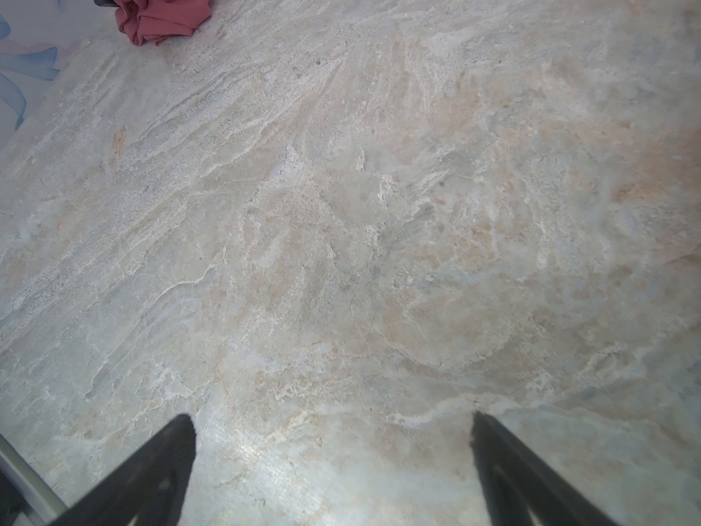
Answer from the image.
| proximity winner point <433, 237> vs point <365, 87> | point <433, 237> |
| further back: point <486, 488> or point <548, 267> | point <548, 267> |
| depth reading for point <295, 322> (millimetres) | 257 |
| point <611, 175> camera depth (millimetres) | 248 |
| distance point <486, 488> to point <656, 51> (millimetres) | 374 |
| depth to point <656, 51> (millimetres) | 271 |
